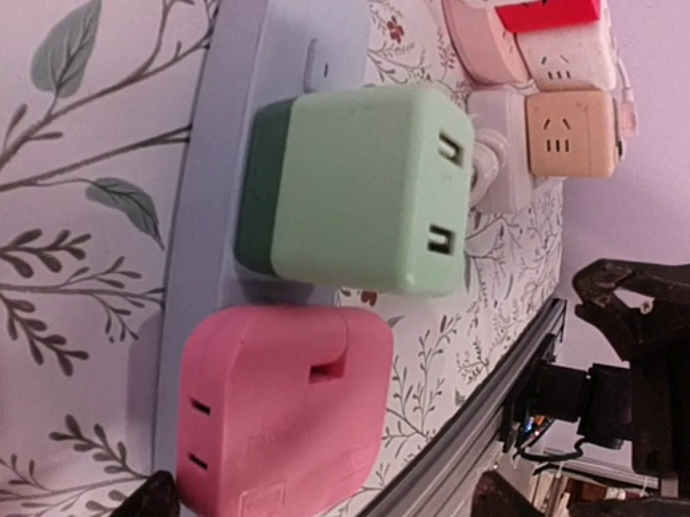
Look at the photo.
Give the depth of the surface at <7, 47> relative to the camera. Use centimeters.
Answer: 7.5 cm from the camera.
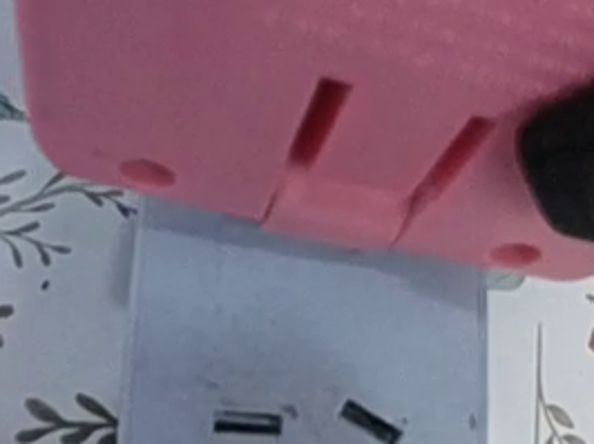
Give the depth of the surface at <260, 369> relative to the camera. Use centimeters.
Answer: 8.5 cm from the camera.
